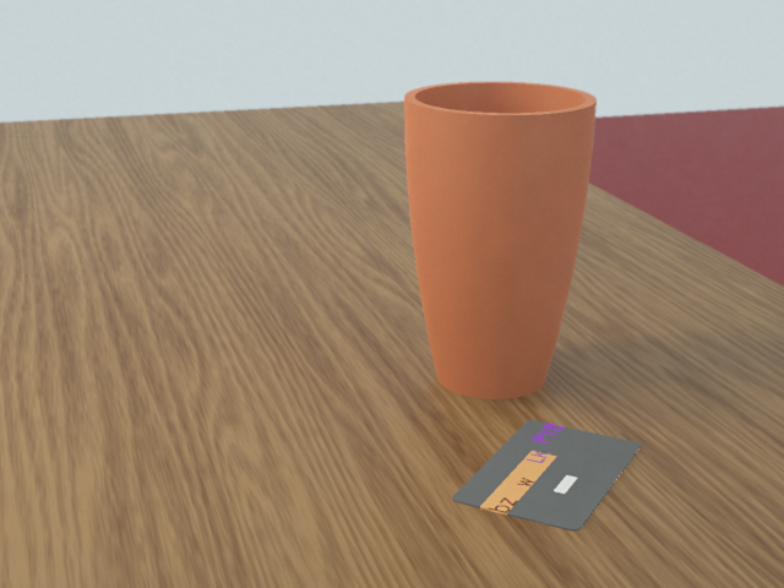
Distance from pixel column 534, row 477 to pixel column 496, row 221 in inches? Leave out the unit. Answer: 4.5
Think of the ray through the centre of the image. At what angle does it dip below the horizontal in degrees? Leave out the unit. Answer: 19
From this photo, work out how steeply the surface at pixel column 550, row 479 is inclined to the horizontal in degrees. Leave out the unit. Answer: 0
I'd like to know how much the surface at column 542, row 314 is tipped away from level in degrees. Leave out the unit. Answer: 81
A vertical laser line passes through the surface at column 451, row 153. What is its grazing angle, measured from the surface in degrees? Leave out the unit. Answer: 2
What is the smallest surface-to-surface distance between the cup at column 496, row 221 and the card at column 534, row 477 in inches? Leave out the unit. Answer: 1.0
